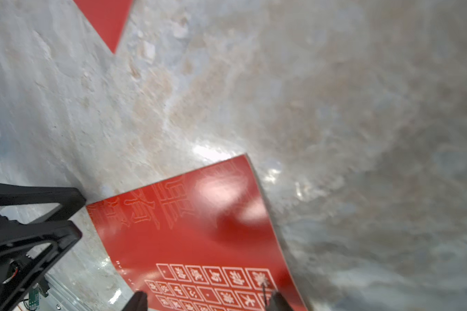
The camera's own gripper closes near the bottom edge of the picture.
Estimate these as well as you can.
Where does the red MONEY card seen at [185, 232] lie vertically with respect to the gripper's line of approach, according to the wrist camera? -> up 0.3 inches
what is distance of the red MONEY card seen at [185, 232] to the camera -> 4.8 inches
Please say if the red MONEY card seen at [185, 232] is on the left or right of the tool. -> left
